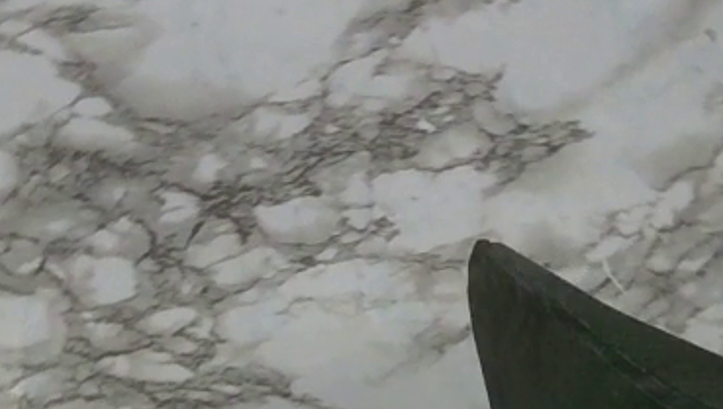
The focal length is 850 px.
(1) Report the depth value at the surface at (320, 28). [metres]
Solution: It's roughly 0.428m from the lens.
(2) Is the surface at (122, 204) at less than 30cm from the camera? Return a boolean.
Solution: false
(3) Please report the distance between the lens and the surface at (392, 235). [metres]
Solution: Around 0.414m.
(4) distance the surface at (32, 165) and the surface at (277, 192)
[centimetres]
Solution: My estimate is 11.4cm.
